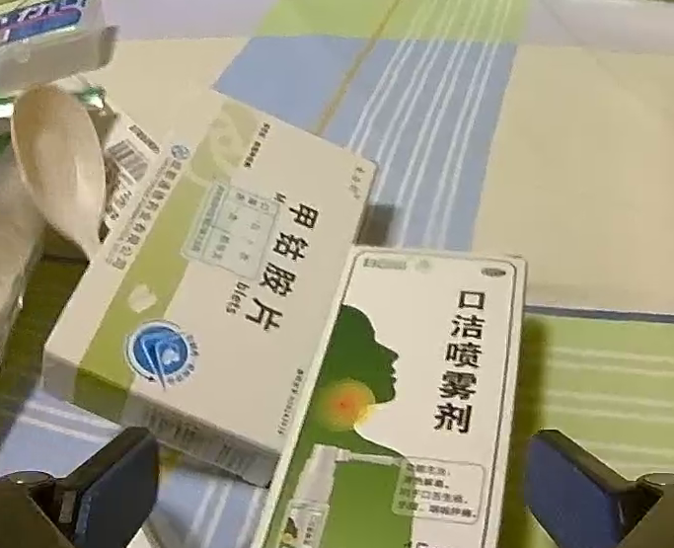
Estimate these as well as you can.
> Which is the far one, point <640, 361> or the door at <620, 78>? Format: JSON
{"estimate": null}
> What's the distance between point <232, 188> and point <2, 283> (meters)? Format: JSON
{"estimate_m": 0.086}
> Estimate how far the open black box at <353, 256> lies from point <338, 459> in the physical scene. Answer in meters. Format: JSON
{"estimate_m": null}
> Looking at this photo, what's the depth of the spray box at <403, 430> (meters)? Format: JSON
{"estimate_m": 0.183}
